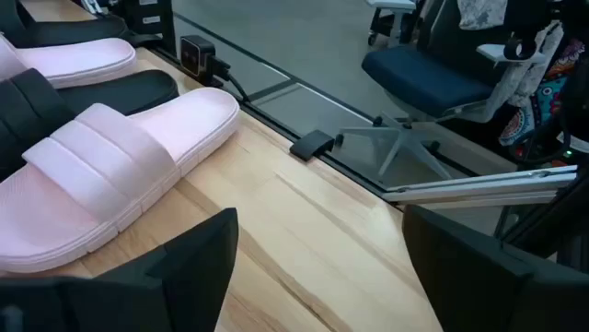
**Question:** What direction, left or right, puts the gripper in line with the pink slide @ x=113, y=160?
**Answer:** left

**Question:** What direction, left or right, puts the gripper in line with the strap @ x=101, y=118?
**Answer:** left

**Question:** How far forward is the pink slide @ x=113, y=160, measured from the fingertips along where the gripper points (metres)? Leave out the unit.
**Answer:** 0.120

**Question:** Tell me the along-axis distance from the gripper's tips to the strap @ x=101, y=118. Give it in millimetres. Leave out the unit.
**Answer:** 150

